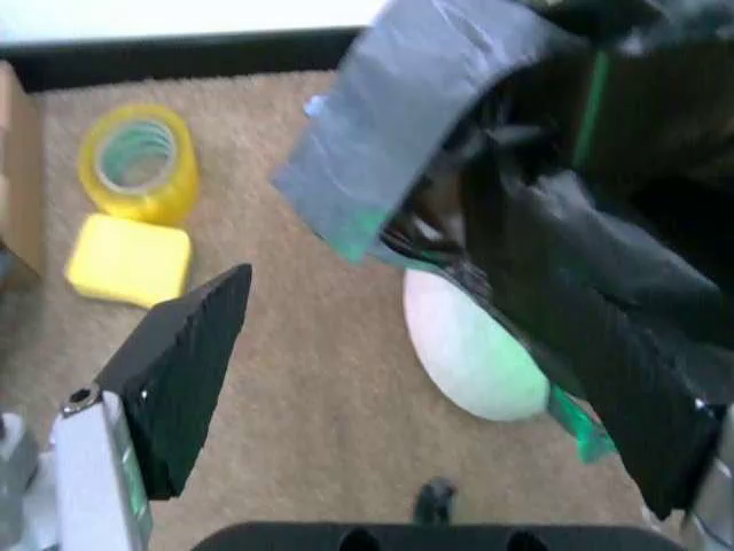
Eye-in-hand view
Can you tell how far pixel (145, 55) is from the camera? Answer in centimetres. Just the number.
49.4

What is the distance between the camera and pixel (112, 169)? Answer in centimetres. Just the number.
44.6

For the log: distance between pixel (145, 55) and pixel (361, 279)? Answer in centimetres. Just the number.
36.9

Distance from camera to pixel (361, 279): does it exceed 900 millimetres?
No.

